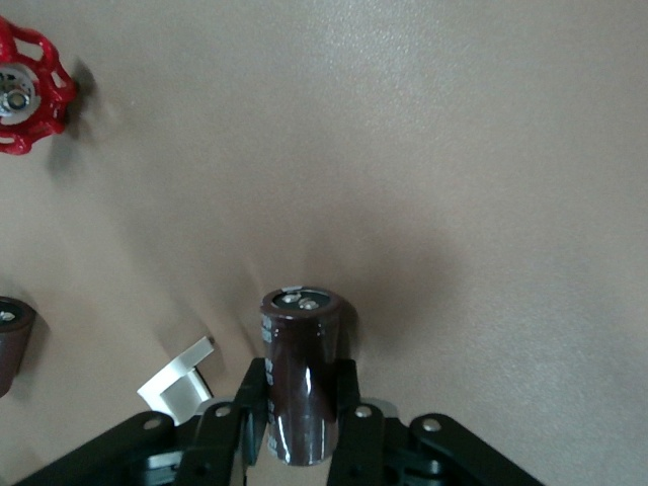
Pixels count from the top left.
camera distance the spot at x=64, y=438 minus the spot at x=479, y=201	0.068 m.
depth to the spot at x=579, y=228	0.132 m.
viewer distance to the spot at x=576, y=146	0.128 m.
